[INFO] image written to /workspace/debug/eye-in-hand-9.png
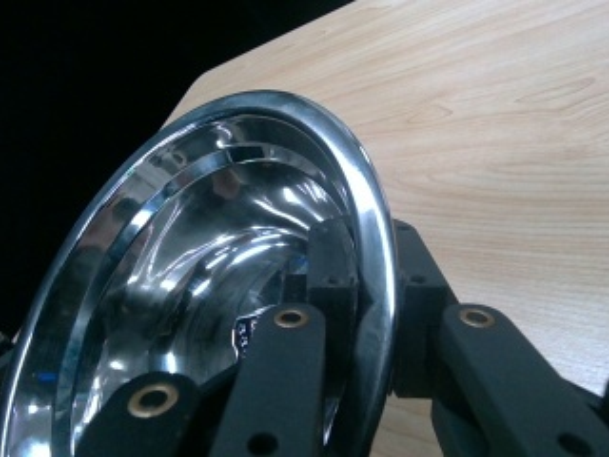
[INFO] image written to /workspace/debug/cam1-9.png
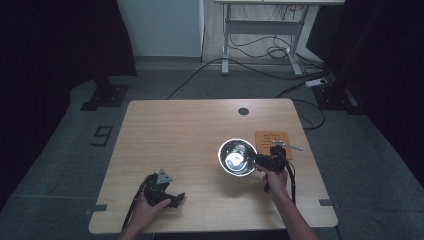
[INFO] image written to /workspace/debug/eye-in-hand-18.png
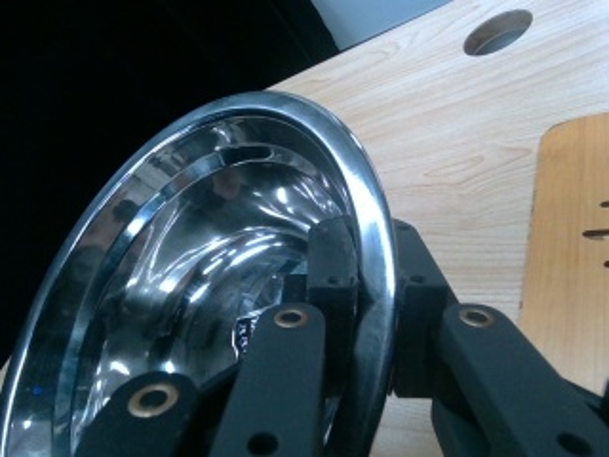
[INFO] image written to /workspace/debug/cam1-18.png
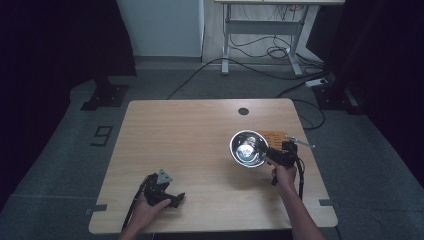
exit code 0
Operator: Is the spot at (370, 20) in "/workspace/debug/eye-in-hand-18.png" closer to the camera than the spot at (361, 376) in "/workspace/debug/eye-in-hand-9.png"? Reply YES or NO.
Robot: NO.
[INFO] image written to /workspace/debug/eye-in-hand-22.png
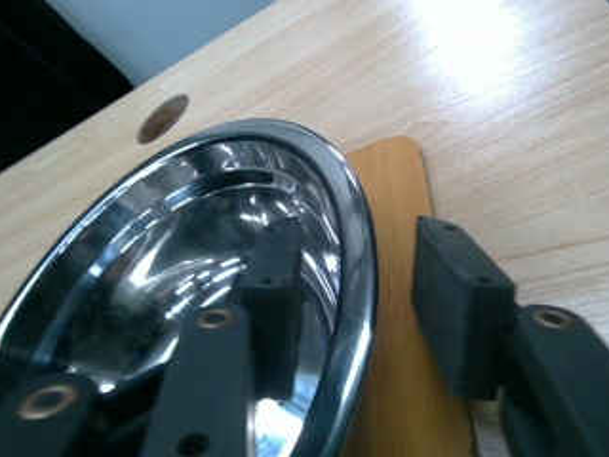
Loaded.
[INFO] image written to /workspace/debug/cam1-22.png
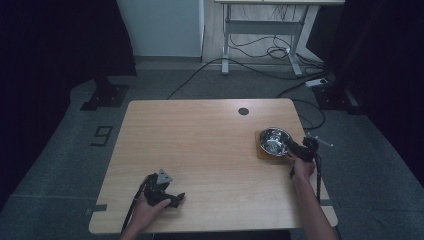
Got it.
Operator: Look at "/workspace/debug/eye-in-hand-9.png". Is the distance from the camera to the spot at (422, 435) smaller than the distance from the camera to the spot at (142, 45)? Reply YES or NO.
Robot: YES.
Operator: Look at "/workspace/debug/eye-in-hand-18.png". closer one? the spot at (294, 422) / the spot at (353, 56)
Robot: spot at (294, 422)
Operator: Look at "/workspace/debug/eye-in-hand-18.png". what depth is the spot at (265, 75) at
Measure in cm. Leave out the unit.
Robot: 157.0
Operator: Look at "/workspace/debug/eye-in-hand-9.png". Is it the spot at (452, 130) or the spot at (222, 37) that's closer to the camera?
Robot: spot at (452, 130)
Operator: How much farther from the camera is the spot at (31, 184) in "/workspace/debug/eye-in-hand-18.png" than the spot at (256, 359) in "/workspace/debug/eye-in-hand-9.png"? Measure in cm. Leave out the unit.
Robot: 99.1
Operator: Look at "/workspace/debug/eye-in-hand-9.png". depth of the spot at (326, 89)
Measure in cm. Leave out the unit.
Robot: 37.1
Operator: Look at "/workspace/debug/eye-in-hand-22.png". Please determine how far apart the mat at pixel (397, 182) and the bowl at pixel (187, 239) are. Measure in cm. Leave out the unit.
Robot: 8.8
